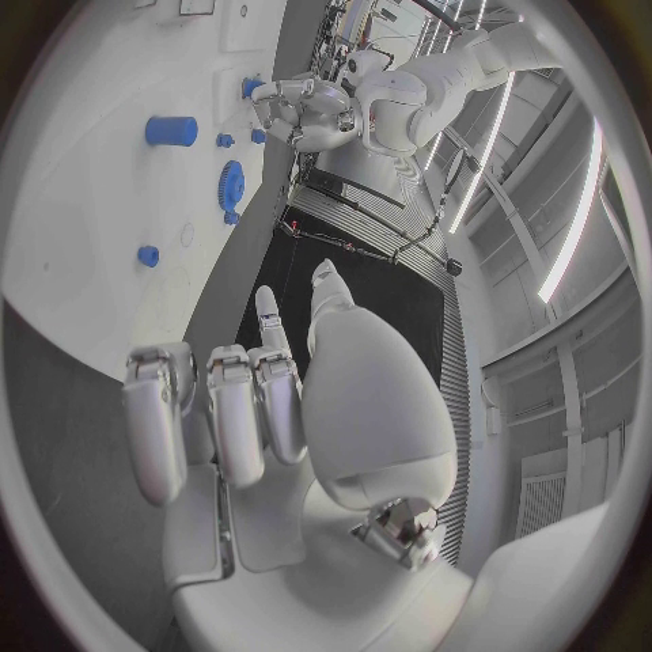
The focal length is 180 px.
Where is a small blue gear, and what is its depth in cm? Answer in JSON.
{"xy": [231, 179], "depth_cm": 20.5}
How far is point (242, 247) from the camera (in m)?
0.39
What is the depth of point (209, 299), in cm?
28.7
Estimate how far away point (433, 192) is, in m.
2.57
